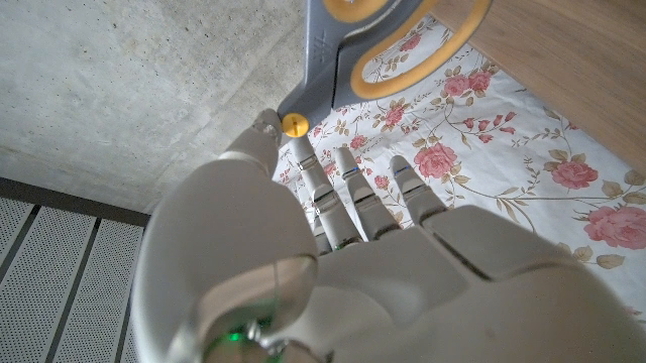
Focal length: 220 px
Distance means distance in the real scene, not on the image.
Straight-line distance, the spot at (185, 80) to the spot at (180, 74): 1 inch.
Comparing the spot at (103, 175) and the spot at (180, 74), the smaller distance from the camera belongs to the spot at (180, 74).
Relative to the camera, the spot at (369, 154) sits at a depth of 25 inches.
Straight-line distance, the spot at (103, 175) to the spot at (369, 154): 47 inches.
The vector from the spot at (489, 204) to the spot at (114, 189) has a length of 58 inches.
